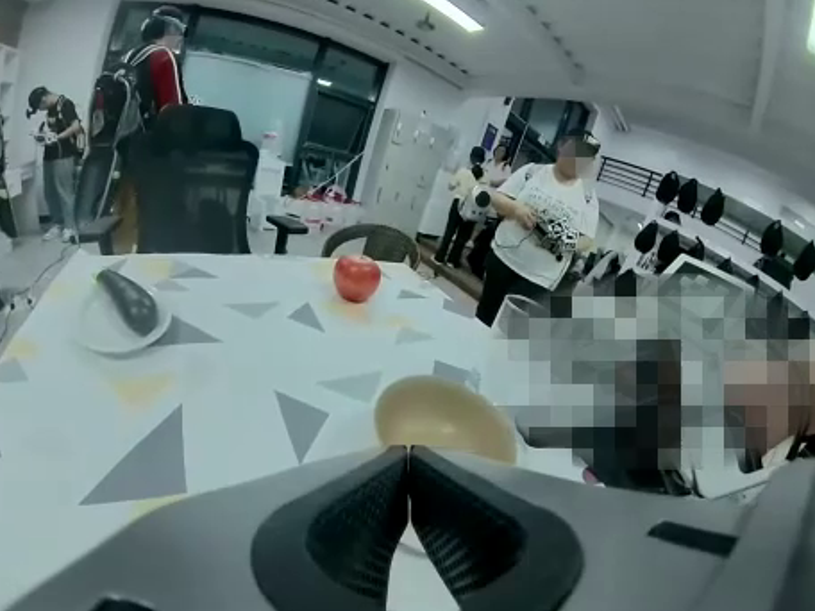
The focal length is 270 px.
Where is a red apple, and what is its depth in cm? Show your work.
Position in the image: (354, 277)
Edges: (357, 256), (357, 302)
Size in pixels = 302 − 256 = 46 px
Physical size ≈ 7.5 cm
Distance from the camera = focal length × physical size / size in pixels = 270 × 7.5 / 46 = 44.0 cm
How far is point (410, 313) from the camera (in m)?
0.471
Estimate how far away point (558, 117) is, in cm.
411.2
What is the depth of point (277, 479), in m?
0.072
